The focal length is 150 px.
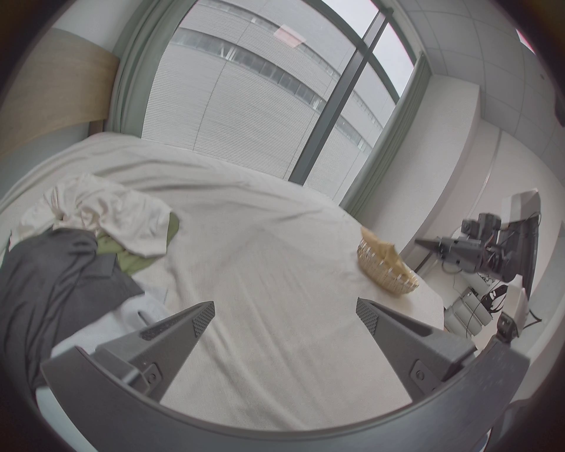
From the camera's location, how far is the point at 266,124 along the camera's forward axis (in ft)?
3.559

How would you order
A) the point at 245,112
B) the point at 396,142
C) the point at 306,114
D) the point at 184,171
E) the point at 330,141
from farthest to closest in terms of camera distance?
the point at 396,142, the point at 330,141, the point at 306,114, the point at 245,112, the point at 184,171

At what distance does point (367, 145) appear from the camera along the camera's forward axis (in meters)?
1.500

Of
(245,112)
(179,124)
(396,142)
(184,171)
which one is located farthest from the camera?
(396,142)

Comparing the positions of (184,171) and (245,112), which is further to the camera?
(245,112)

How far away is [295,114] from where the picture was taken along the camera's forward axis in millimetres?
1134

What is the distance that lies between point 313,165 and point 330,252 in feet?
3.617

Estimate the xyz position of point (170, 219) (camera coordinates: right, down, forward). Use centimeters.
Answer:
(-23.0, -1.3, 27.1)

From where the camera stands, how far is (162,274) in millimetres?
197

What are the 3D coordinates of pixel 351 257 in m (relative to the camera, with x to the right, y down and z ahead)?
(0.266, 0.118, 0.549)

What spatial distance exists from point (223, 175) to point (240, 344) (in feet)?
2.239

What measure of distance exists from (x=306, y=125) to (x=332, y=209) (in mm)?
822

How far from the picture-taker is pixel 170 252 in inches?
9.30

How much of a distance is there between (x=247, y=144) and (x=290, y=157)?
433 mm

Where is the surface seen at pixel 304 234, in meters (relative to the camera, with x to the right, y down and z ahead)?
(0.079, 0.030, 0.530)

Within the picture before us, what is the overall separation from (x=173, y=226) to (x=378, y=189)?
2193 millimetres

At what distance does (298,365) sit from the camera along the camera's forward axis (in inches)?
6.86

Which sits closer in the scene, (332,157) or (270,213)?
(270,213)

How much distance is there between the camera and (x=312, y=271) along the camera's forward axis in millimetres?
380

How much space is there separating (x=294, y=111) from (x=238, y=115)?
0.484 m

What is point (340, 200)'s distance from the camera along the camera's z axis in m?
1.828

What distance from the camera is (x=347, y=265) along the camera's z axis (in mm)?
481

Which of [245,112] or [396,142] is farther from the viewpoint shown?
[396,142]
